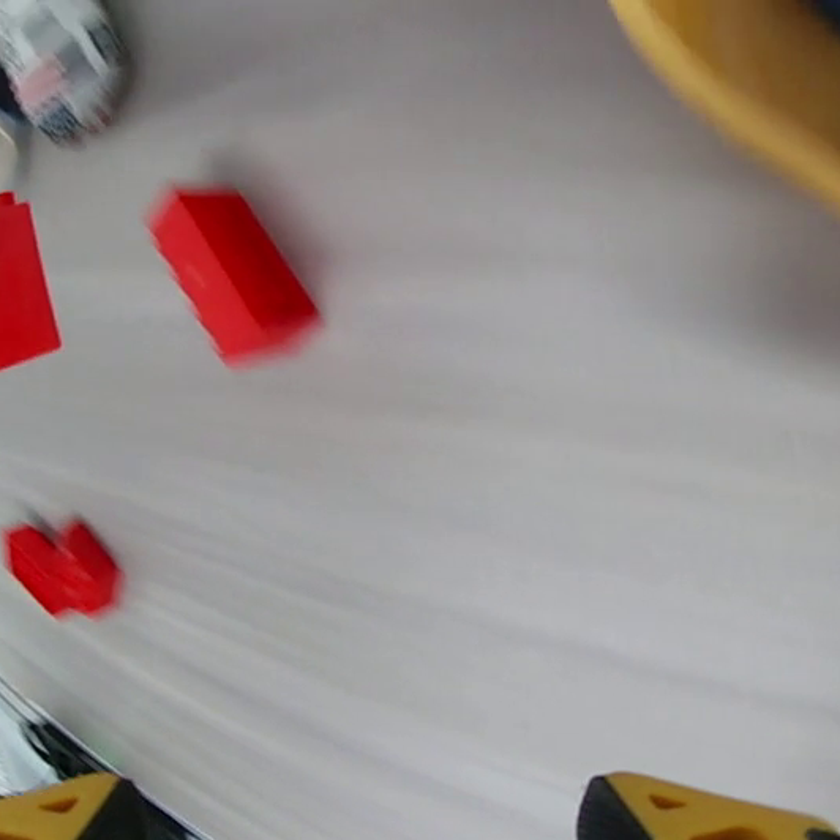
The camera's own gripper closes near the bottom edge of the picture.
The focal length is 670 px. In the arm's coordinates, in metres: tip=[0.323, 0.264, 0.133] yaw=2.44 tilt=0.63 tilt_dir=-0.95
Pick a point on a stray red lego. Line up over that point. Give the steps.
Stray red lego: pixel (251, 305)
Going straight down, the gripper lands at: (621, 545)
Offset right in the picture ≈ -0.108 m
Offset up in the picture ≈ 0.064 m
Picture right, in the arm's axes = (cos(yaw), sin(yaw)) = (cos(2.44), sin(2.44)) = (-0.764, 0.645)
Picture up, in the arm's axes = (-sin(yaw), cos(yaw)) = (-0.645, -0.764)
Move = offset right × picture right + offset up × picture up = -0.108 × (-0.764, 0.645) + 0.064 × (-0.645, -0.764) = (0.041, -0.119) m
Target = tip + move = (0.323, 0.264) + (0.041, -0.119) = (0.364, 0.145) m
Distance to move = √(0.041² + (-0.119)²) = 0.126 m
Already lined up (within 0.02 m)? 0.126 ≥ 0.02, so no
